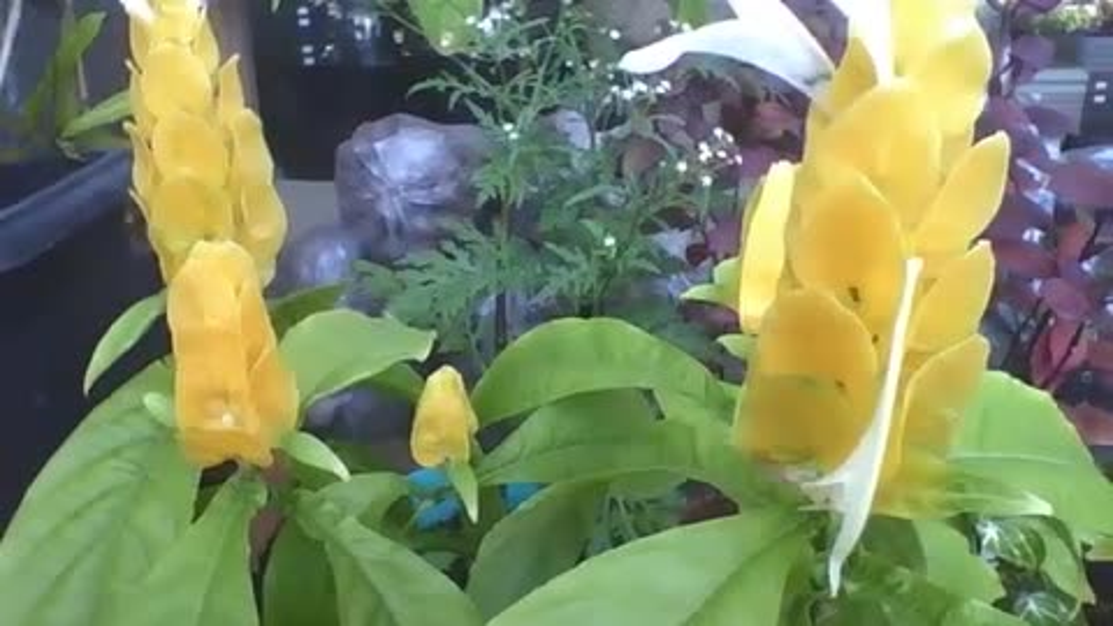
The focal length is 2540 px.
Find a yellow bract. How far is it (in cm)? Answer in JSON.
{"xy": [226, 360], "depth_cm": 42.8}
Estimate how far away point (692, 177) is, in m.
0.59
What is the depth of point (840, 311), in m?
0.39
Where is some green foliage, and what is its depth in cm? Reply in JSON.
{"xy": [348, 351], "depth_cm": 47.8}
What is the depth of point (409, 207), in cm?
66.1
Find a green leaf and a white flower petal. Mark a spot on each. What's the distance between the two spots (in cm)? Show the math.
Green leaf: pixel (620, 448), depth ≈ 45.4 cm
White flower petal: pixel (868, 448), depth ≈ 38.3 cm
Gap across the image ≈ 3.6 cm
Depth gap = 45.4 - 38.3 = 7.1 cm
Straight-line distance = √(gap across the image² + depth gap²) = √(3.6² + 7.1²) = 8.0 cm
